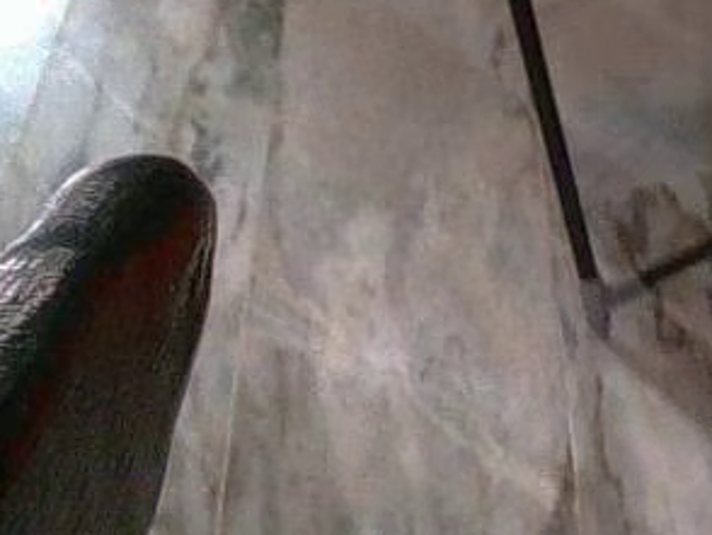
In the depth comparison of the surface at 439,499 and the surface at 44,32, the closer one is the surface at 439,499.
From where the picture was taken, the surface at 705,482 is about 32.2 in away.
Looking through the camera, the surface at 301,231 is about 41.2 in away.
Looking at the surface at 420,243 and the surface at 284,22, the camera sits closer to the surface at 420,243.
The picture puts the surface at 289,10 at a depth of 49.3 in.
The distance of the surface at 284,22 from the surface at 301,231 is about 13.2 in.
